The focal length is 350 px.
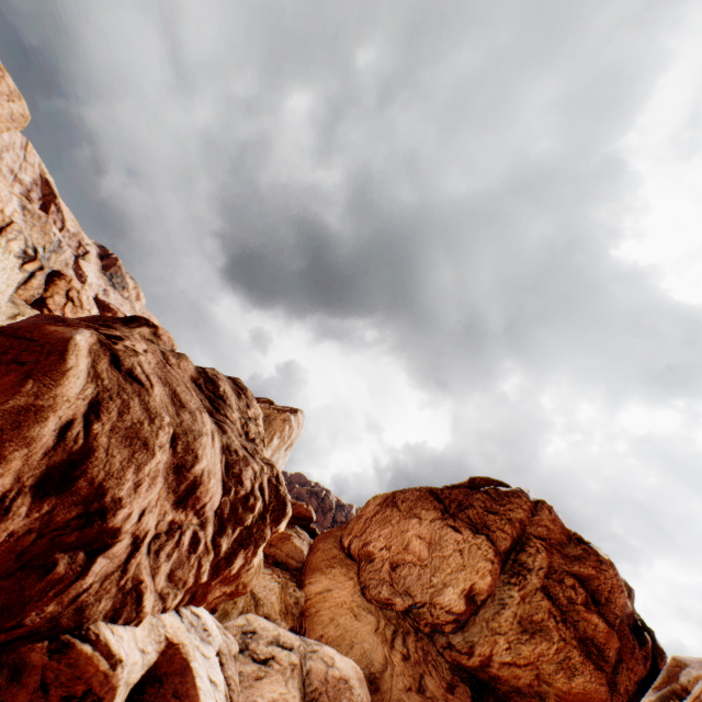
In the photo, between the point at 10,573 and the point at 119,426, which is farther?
the point at 119,426

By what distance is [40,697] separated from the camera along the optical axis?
8.40 m

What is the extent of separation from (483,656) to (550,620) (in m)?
5.22

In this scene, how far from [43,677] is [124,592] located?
224cm

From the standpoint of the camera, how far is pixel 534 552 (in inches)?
1011

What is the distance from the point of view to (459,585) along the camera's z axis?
79.8ft

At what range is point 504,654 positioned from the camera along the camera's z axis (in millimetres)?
23281

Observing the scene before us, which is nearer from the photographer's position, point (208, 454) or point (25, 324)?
point (25, 324)

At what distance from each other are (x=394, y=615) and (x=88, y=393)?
29.6 meters

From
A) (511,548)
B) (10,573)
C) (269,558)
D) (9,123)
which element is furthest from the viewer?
(9,123)

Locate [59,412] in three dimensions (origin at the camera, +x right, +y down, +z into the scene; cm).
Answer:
(-796, 169, 959)

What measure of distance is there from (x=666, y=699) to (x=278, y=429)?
99.1 feet

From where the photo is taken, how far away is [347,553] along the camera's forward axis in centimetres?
3253

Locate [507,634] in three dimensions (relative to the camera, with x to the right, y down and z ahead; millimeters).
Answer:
(10486, 19021, 23547)

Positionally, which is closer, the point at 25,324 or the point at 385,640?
the point at 25,324

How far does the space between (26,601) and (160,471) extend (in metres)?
4.19

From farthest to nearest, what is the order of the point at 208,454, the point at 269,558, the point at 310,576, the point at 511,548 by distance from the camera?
the point at 269,558 → the point at 310,576 → the point at 511,548 → the point at 208,454

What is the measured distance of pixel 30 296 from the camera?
129ft

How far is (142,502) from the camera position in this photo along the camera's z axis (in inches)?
435

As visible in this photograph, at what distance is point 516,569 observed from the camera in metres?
25.4

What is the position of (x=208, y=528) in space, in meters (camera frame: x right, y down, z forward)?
(-5.87, 7.32, 14.50)

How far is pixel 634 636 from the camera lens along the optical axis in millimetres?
23484

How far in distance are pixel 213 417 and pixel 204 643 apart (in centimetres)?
904
